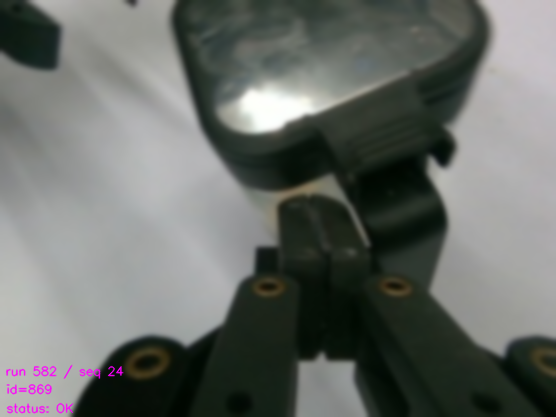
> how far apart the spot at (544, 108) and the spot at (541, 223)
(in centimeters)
Roughly 5.7 cm in a straight line.
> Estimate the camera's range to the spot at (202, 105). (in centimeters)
About 10.3 cm from the camera.
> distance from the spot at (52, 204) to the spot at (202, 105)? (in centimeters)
The distance is about 15.4 cm.
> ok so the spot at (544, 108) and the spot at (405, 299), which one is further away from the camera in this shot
The spot at (544, 108) is deeper.
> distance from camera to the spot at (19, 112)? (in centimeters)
The depth is 25.2 cm.
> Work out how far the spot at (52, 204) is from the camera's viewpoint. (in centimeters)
Depth: 21.2 cm.
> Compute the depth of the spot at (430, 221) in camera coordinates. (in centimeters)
Somewhere near 8.9 cm.
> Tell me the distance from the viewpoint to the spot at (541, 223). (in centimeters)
I'd estimate 14.8 cm.
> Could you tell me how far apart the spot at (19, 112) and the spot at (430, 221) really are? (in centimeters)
I get 27.4 cm.
